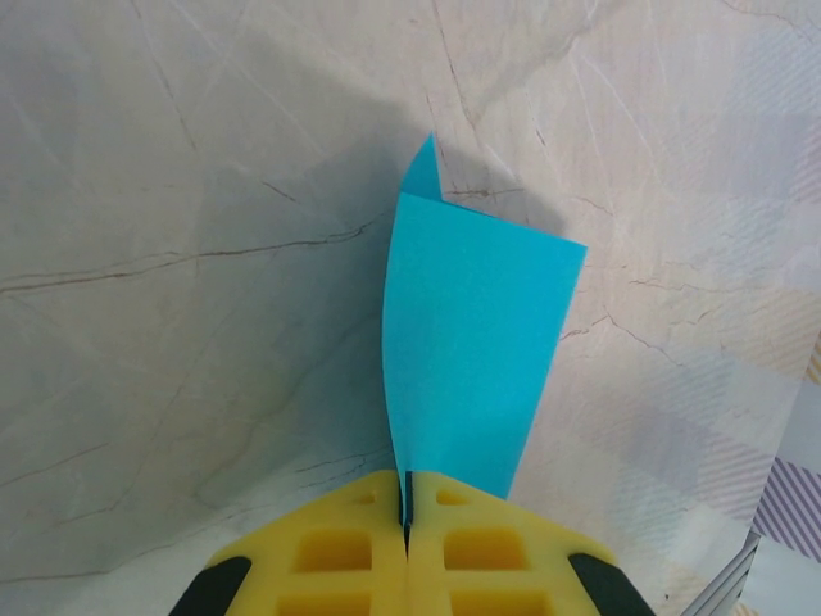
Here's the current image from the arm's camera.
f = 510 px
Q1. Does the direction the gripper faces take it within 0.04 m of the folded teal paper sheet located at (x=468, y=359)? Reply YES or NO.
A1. YES

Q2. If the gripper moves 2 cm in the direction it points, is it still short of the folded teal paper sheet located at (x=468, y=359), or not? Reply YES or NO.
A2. YES

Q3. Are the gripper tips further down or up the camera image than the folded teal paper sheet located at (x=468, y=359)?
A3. down

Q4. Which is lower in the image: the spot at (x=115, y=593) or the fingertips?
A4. the spot at (x=115, y=593)

